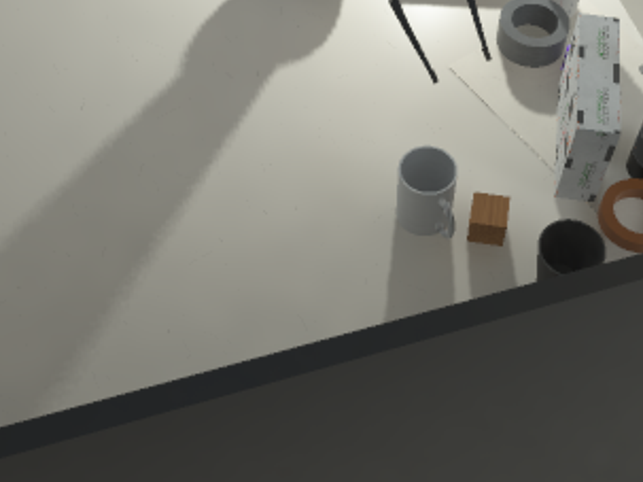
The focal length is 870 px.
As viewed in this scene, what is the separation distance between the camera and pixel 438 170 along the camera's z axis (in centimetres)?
118.9

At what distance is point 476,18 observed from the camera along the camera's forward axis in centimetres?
109.3

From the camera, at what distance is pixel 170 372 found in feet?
3.682

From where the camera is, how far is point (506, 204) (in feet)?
3.818

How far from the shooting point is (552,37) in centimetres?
132.0

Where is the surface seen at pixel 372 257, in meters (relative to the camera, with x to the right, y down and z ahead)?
(0.071, 0.023, 1.190)

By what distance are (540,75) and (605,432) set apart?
0.617 m

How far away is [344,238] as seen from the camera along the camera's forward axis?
120.8 centimetres

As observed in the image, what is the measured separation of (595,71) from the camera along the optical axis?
44.55 inches

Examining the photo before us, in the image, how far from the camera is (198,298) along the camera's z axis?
46.17 inches

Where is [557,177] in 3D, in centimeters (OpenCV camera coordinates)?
(33.9, -9.1, 121.7)
